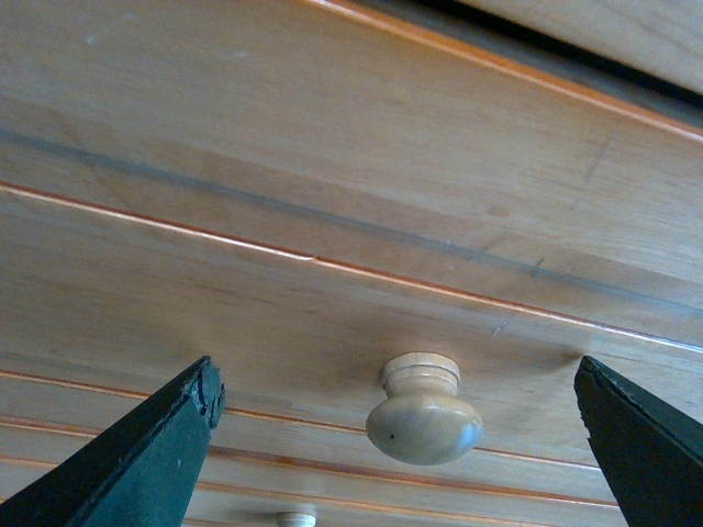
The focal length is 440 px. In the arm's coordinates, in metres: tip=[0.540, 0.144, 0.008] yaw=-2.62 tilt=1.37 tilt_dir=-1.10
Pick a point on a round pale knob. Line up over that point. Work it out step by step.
Round pale knob: at (423, 412)
Going straight down, the gripper lands at: (386, 366)
Offset right in the picture ≈ 0.006 m
Offset up in the picture ≈ -0.012 m
Picture right, in the arm's axes = (cos(yaw), sin(yaw)) = (cos(-2.62), sin(-2.62)) = (-0.867, -0.498)
Picture up, in the arm's axes = (-sin(yaw), cos(yaw)) = (0.498, -0.867)
Move = offset right × picture right + offset up × picture up = 0.006 × (-0.867, -0.498) + (-0.012) × (0.498, -0.867) = (-0.011, 0.007) m
Target = tip + move = (0.540, 0.144) + (-0.011, 0.007) = (0.529, 0.151) m
Length of the move = √((-0.011)² + 0.007²) = 0.013 m
Lined up already (within 0.02 m)? 0.013 < 0.02, so yes
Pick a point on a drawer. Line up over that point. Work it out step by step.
Drawer: at (331, 165)
Going straight down, the gripper lands at: (386, 366)
Offset right in the picture ≈ -0.024 m
Offset up in the picture ≈ -0.002 m
Picture right, in the arm's axes = (cos(yaw), sin(yaw)) = (cos(-2.62), sin(-2.62)) = (-0.867, -0.498)
Picture up, in the arm's axes = (-sin(yaw), cos(yaw)) = (0.498, -0.867)
Move = offset right × picture right + offset up × picture up = -0.024 × (-0.867, -0.498) + (-0.002) × (0.498, -0.867) = (0.020, 0.014) m
Target = tip + move = (0.540, 0.144) + (0.020, 0.014) = (0.560, 0.158) m
Length of the move = √(0.020² + 0.014²) = 0.024 m
Lined up already (within 0.02 m)? 0.024 ≥ 0.02, so no
